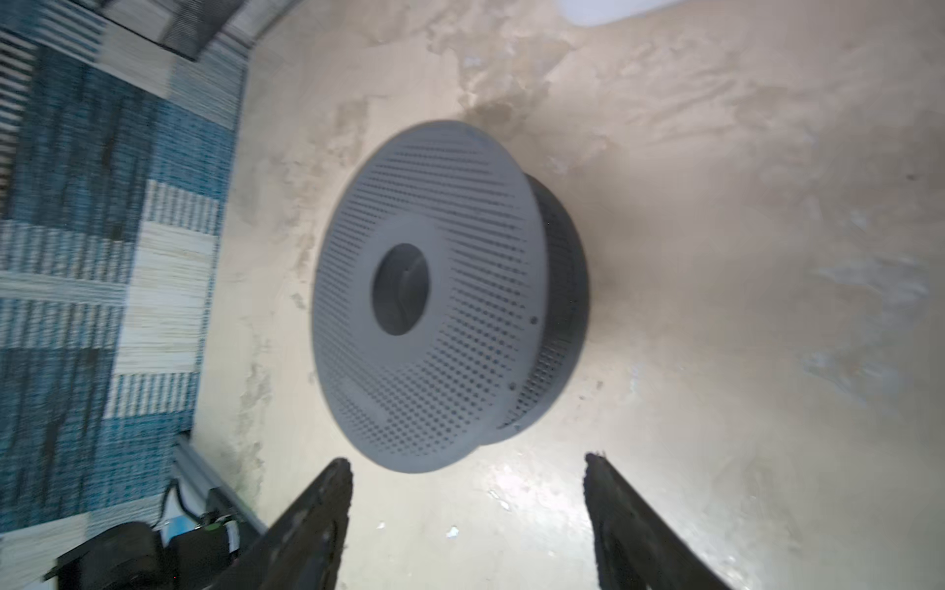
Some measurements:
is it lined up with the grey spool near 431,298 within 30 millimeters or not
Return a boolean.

True

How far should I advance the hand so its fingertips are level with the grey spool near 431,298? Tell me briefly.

The axial distance from the jaws to the grey spool near 431,298 is 106 millimeters.

